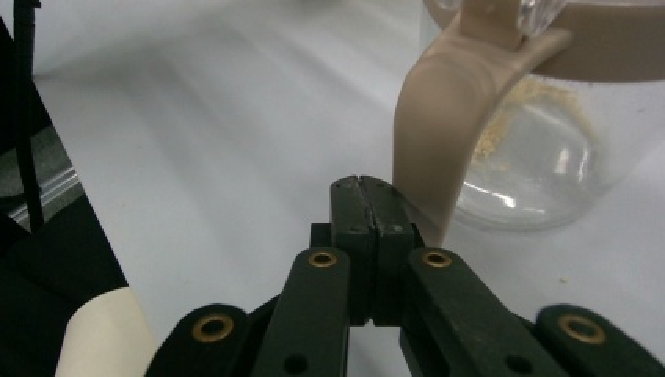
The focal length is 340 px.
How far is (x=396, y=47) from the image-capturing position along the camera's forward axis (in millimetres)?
201

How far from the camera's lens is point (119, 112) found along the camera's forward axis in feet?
0.712

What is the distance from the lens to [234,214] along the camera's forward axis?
161 mm

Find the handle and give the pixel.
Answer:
(438, 124)

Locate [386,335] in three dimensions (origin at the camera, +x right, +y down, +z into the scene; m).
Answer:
(0.020, 0.053, 0.122)

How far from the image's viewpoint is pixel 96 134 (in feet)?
0.690

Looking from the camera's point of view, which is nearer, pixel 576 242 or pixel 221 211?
pixel 576 242

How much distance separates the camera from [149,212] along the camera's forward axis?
0.562 feet

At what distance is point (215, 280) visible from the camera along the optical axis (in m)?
0.145

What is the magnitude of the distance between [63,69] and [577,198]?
334 mm

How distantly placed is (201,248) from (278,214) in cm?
3.8

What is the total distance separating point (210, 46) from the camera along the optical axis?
0.774 feet

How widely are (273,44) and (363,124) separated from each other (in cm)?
9.6

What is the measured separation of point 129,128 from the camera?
0.208m

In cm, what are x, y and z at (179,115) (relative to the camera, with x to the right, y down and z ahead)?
(-9.2, -4.4, 20.6)

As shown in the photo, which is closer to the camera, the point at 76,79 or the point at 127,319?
the point at 127,319

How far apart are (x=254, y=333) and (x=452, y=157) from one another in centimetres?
5.5

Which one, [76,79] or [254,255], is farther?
[76,79]
